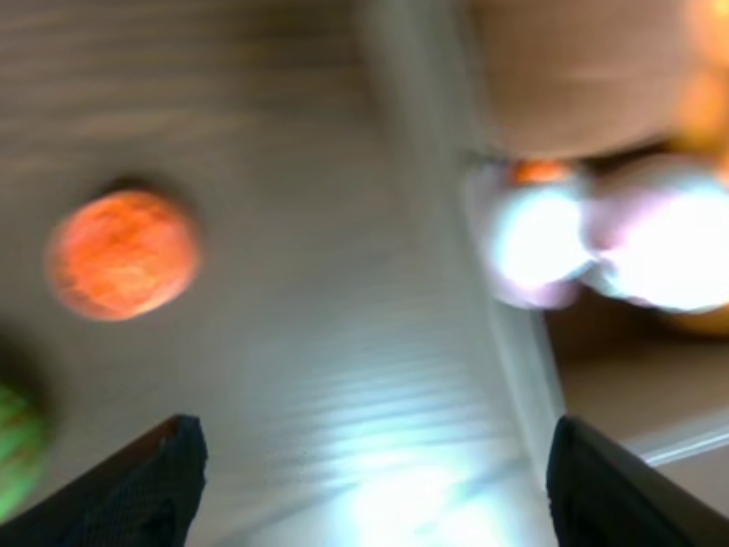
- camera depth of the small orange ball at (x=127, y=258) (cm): 21.7
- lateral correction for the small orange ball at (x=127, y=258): left
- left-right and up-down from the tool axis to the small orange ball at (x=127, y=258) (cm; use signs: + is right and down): -10.0, 2.3
